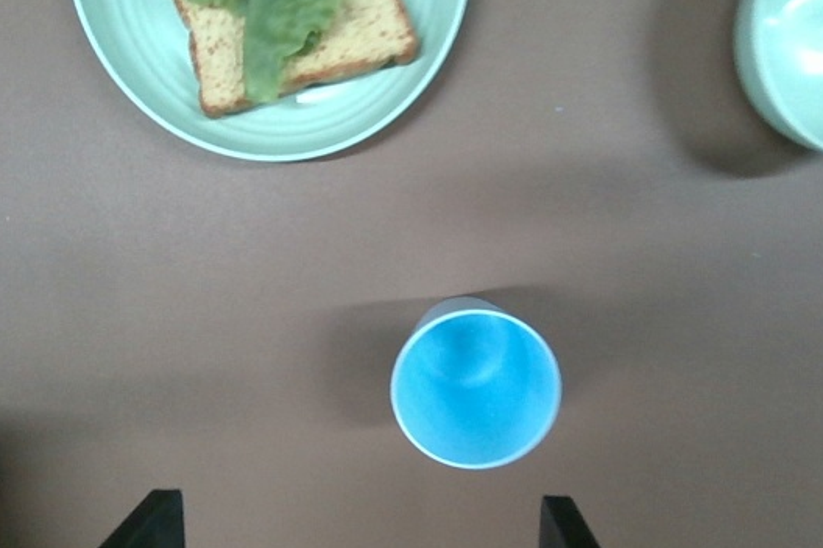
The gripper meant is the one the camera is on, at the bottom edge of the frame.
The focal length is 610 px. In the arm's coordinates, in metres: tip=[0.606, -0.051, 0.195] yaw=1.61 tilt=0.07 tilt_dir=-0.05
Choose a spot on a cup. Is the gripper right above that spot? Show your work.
Cup: at (477, 379)
Spot straight below the gripper: (385, 350)
Gap right in the picture ≈ 0.054 m
Gap up in the picture ≈ -0.018 m
Picture right, in the arm's axes = (cos(yaw), sin(yaw)) = (cos(1.61), sin(1.61)) = (-0.039, 0.999)
Picture up, in the arm's axes = (-sin(yaw), cos(yaw)) = (-0.999, -0.039)
Move = gap right × picture right + gap up × picture up = 0.054 × (-0.039, 0.999) + (-0.018) × (-0.999, -0.039) = (0.016, 0.055) m
New position = tip + move = (0.606, -0.051) + (0.016, 0.055) = (0.622, 0.004) m
Distance to move = √(0.016² + 0.055²) = 0.057 m
Lined up (within 0.02 m)? 0.057 ≥ 0.02, so no
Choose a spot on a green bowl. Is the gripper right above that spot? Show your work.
Green bowl: at (817, 8)
Spot straight below the gripper: (385, 350)
Gap right in the picture ≈ 0.229 m
Gap up in the picture ≈ 0.182 m
Picture right, in the arm's axes = (cos(yaw), sin(yaw)) = (cos(1.61), sin(1.61)) = (-0.039, 0.999)
Picture up, in the arm's axes = (-sin(yaw), cos(yaw)) = (-0.999, -0.039)
Move = gap right × picture right + gap up × picture up = 0.229 × (-0.039, 0.999) + 0.182 × (-0.999, -0.039) = (-0.191, 0.222) m
New position = tip + move = (0.606, -0.051) + (-0.191, 0.222) = (0.415, 0.171) m
Distance to move = √((-0.191)² + 0.222²) = 0.293 m
Lined up (within 0.02 m)? 0.293 ≥ 0.02, so no
